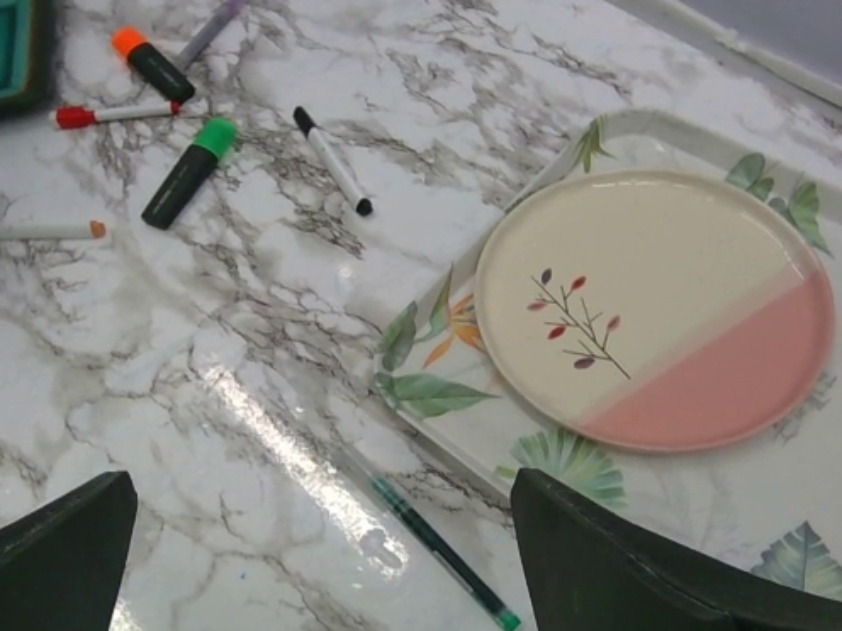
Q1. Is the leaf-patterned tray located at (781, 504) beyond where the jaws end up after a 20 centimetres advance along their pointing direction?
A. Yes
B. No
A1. B

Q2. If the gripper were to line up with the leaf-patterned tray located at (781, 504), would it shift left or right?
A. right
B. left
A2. A

